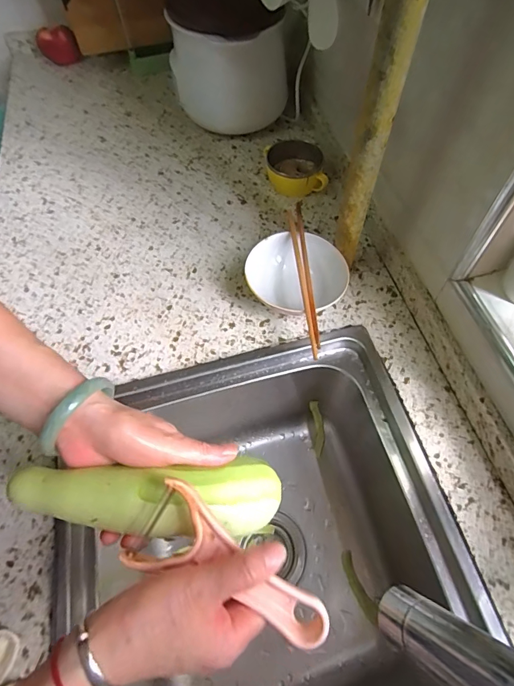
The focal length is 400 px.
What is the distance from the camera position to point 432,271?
1.675 ft

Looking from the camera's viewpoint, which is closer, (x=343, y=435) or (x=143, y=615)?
(x=143, y=615)

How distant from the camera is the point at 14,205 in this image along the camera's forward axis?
681 mm

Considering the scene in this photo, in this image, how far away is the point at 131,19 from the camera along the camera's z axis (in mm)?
758

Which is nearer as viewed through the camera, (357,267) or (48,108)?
(357,267)

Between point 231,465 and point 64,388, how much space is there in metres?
0.147

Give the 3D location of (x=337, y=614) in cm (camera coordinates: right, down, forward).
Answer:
(11.4, 35.9, 58.9)

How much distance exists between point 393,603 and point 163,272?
1.668 ft

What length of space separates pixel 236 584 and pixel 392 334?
1.224ft

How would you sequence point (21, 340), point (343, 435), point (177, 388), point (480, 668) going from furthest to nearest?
point (343, 435) > point (177, 388) > point (21, 340) > point (480, 668)

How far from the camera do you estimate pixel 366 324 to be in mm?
556

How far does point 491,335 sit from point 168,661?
1.323 feet

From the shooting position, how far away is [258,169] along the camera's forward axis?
703 mm

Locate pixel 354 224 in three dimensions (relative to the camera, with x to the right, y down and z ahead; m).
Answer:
(0.124, -0.151, 0.485)

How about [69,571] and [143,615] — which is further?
[69,571]

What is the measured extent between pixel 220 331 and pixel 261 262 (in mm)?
109

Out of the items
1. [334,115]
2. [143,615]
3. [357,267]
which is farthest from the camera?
[334,115]

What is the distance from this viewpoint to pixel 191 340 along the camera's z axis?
0.554 m

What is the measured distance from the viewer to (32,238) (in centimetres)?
64.4

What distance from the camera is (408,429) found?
1.599 feet

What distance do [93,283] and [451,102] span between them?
21.31 inches

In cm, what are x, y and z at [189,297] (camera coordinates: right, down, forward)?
(-9.3, -7.0, 58.5)

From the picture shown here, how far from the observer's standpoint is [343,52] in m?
0.597
